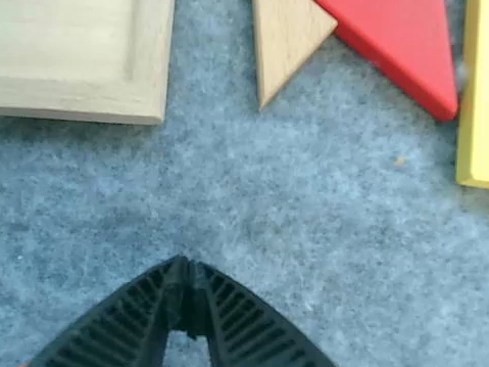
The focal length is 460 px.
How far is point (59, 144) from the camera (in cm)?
14.0
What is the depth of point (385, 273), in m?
0.133
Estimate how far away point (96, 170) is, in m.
0.139
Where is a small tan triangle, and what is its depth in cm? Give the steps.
Position in the image: (292, 25)
Edge pixels: (255, 30), (336, 26)
Apparent size = √((336 - 255)² + (30 - 26)²) = 81 px
Actual size ≈ 2.4 cm
Distance = focal length × actual size / apparent size = 460 × 2.4 / 81 = 13.6 cm
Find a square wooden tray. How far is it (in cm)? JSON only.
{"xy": [38, 28], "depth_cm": 14.4}
